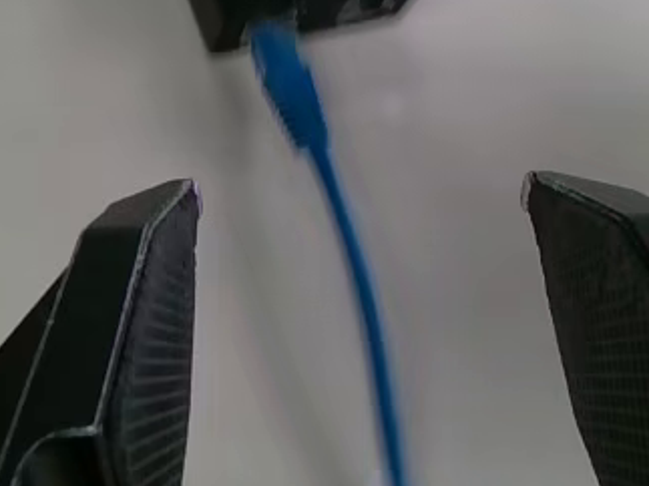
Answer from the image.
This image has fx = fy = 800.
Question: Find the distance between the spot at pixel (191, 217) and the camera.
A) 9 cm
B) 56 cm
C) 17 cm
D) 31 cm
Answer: A)

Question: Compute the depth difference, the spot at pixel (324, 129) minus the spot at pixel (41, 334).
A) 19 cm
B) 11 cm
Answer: B)

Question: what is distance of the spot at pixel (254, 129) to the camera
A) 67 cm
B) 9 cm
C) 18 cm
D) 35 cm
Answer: C)

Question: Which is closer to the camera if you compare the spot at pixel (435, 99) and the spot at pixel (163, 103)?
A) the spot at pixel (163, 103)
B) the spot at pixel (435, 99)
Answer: A)

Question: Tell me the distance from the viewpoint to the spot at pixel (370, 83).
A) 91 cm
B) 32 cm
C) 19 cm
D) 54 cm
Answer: C)

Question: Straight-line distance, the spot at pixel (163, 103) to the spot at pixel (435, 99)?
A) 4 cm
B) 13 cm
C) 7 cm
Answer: C)

